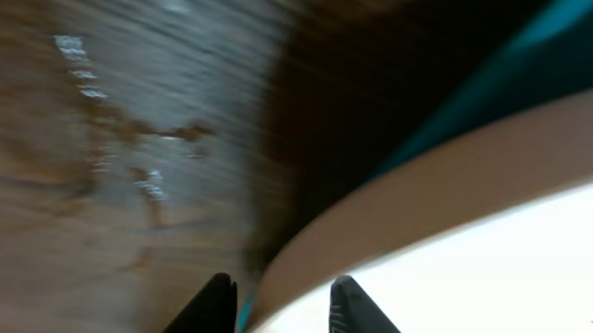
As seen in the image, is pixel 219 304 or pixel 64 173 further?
pixel 64 173

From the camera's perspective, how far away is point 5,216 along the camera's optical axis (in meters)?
0.125

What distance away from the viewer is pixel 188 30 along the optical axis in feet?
0.251

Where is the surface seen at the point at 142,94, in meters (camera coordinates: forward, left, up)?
(0.088, 0.035, 0.016)

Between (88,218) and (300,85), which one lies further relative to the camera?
(88,218)

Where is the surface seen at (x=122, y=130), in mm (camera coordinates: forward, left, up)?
(97, 43, 9)

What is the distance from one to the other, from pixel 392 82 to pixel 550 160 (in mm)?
35

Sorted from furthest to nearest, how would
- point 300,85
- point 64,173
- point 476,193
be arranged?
point 64,173, point 300,85, point 476,193

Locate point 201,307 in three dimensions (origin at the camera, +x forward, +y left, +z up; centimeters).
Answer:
(7.5, 1.8, -2.6)

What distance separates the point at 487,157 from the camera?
0.067 m

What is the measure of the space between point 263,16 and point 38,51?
0.157ft

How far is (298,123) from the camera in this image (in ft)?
0.310

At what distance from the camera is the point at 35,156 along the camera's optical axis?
104mm

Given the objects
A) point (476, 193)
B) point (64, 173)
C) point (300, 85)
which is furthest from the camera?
point (64, 173)

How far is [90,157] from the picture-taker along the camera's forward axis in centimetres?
10.4

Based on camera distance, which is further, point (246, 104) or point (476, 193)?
point (246, 104)

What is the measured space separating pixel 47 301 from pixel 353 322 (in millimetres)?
159

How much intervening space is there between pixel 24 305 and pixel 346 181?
0.527 ft

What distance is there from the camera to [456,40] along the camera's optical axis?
0.078 m

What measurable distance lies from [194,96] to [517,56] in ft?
0.221

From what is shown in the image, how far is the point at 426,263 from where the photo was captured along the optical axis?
11.7 cm

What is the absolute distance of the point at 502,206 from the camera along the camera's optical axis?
0.062m
